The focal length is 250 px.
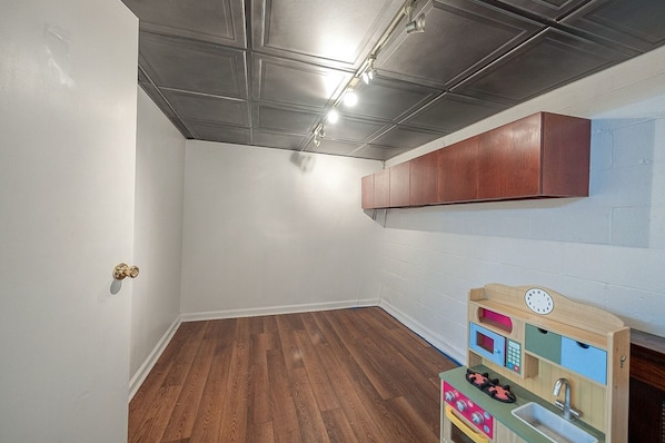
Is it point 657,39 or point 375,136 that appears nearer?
point 657,39

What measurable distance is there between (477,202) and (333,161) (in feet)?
7.20

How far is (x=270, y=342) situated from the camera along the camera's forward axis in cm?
294

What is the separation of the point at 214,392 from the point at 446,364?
222 centimetres

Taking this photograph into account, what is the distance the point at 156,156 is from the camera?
238cm

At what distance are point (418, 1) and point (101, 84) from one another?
139 cm

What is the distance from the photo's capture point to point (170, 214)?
9.35 ft

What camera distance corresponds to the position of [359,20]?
50.5 inches

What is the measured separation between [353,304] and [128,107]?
12.4 feet

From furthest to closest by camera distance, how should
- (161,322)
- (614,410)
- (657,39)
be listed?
1. (161,322)
2. (657,39)
3. (614,410)

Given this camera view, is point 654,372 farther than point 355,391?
No

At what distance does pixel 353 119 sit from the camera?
256 centimetres

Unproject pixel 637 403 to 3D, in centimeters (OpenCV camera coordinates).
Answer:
(149, 89, 126)

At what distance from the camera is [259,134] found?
307 cm

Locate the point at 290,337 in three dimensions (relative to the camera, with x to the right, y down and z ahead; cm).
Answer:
(-52, 142, 306)

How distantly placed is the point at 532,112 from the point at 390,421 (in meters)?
2.65

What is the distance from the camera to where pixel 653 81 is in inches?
57.0

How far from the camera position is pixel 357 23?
1.30 meters

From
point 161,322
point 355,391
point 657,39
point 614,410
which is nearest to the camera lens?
point 614,410

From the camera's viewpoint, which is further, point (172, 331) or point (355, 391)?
point (172, 331)

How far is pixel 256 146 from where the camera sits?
141 inches

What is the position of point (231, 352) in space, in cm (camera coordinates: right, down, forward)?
(-110, 142, 270)

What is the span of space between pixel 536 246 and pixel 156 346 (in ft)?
11.9
